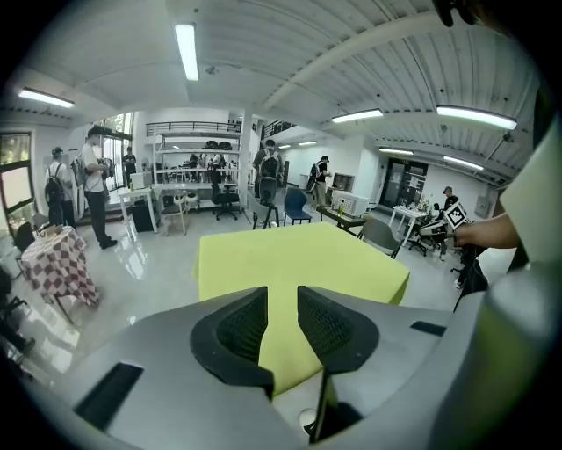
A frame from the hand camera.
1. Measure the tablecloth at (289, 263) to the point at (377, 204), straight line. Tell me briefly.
approx 8.06 m
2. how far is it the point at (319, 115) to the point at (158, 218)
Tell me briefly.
About 5.42 m apart.
